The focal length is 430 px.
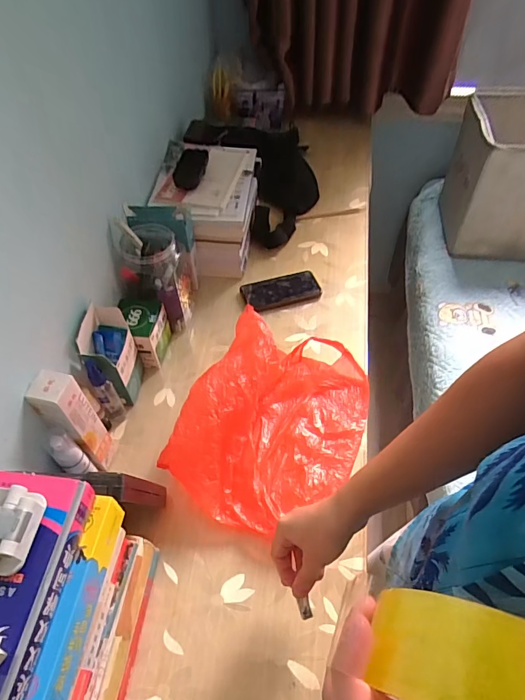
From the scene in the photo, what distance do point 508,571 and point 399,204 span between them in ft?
5.099

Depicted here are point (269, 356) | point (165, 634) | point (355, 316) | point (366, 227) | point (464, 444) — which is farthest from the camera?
point (366, 227)

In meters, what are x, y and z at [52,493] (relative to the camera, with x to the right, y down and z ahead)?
(-0.173, 0.119, 0.332)

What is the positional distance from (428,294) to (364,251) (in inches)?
14.71

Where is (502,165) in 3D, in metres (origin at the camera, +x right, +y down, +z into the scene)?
(0.557, -0.400, 1.113)

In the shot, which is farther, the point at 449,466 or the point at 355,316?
the point at 355,316

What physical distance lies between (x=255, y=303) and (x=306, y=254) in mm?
192

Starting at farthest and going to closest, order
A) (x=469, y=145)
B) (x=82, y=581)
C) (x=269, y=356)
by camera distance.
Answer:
1. (x=469, y=145)
2. (x=269, y=356)
3. (x=82, y=581)

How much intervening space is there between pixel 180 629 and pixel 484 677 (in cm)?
45.3

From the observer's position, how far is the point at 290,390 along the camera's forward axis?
71.9cm

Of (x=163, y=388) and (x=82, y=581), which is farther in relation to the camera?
(x=163, y=388)

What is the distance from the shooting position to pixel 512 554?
0.210 m

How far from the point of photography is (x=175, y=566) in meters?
0.525

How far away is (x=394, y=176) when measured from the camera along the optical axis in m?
1.479

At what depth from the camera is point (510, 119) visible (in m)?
1.176

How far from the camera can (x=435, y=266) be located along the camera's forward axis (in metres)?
1.291

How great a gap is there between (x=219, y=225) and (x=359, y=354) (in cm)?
34.9

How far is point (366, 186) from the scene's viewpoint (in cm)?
113.6

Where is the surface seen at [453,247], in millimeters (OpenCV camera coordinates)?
(534, -259, 1287)

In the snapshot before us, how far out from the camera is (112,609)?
404mm

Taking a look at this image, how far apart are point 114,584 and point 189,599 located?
0.402 feet

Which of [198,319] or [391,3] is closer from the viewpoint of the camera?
[198,319]

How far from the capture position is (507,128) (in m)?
1.141
